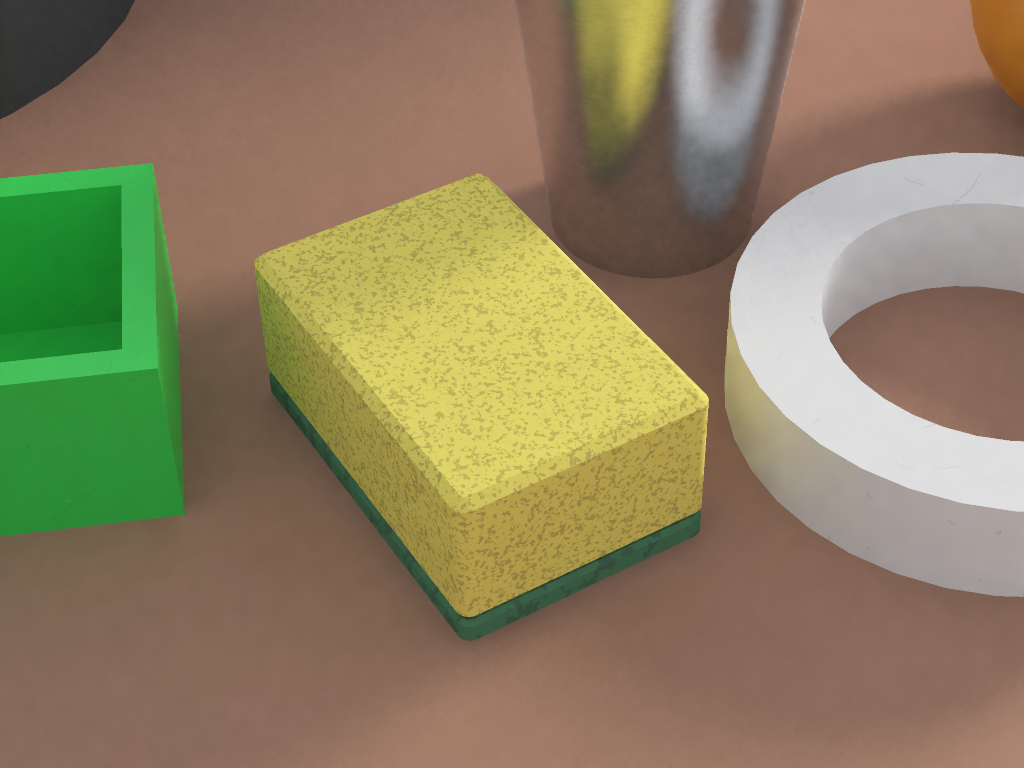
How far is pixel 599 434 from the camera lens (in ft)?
1.21

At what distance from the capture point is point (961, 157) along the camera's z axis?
1.495ft

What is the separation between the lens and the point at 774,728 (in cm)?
36.7

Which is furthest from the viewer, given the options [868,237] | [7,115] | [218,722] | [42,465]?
[7,115]

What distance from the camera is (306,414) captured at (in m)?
0.42

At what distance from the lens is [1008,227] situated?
0.45 meters

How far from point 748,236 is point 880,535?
0.11 m

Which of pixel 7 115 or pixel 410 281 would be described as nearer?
pixel 410 281

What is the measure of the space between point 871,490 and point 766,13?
0.10m

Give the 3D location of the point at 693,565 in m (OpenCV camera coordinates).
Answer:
(0.036, 0.036, 0.397)

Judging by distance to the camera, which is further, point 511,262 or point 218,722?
point 511,262

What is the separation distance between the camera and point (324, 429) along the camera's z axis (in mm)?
411

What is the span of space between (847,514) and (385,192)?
0.15 m

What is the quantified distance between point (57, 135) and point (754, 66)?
0.19 metres

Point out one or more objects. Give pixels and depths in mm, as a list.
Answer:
- sponge (482, 402): 377 mm

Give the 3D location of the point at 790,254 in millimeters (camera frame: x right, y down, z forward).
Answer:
(60, -28, 431)

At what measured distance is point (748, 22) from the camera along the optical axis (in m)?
0.41

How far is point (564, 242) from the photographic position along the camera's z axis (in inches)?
18.55
